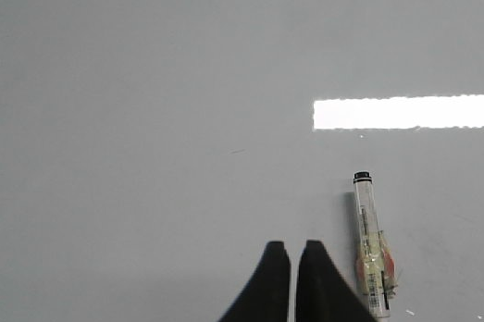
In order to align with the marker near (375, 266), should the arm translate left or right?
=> right
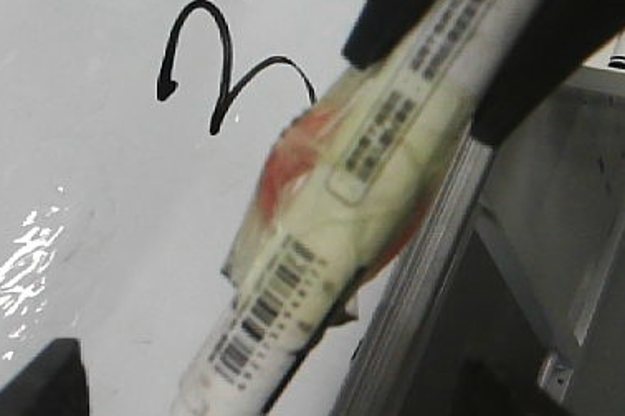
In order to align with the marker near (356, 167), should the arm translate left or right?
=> right
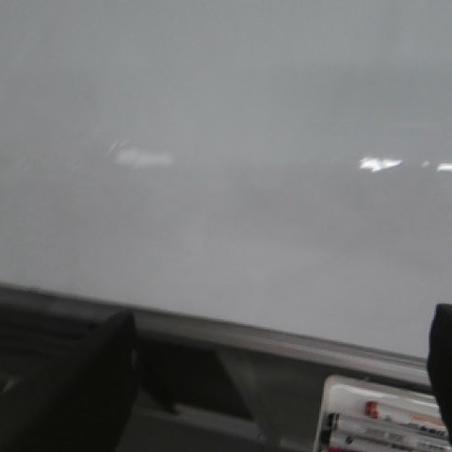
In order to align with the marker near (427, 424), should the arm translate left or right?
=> right
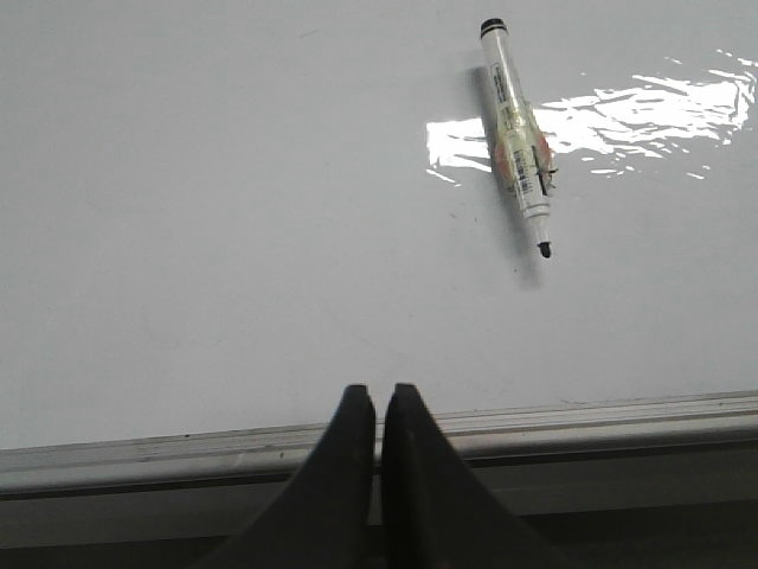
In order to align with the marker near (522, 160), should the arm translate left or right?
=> right
